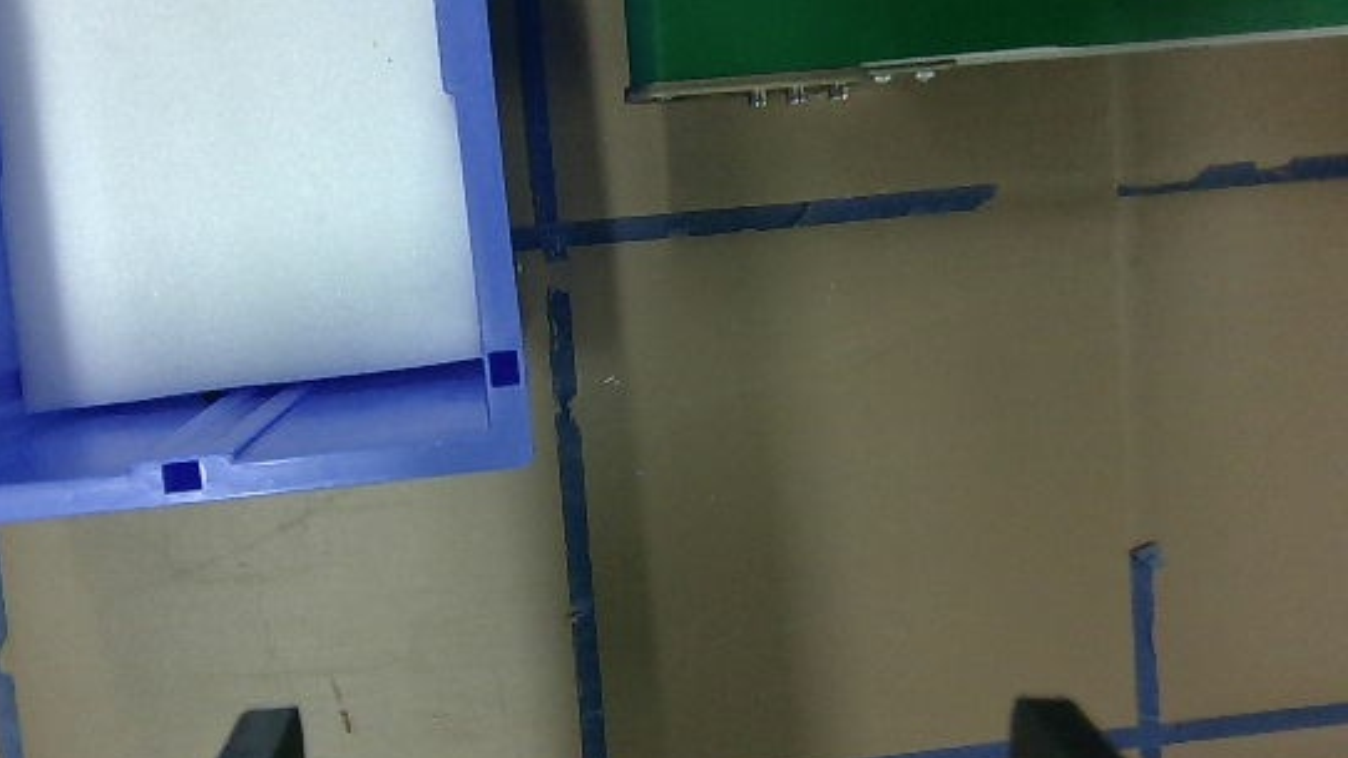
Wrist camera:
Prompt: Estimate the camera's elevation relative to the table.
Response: It's 0.470 m up.

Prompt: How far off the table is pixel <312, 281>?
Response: Its height is 0.034 m.

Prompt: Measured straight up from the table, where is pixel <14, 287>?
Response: It's 0.036 m up.

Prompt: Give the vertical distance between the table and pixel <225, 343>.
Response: It's 0.035 m up.

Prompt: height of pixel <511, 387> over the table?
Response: It's 0.140 m up.

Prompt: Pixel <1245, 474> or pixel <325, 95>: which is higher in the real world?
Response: It's pixel <325, 95>.

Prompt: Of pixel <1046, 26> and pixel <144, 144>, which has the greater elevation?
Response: Pixel <1046, 26> is higher.

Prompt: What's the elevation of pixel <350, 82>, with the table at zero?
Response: It's 0.032 m up.

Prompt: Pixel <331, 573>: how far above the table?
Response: Its height is 0.000 m.

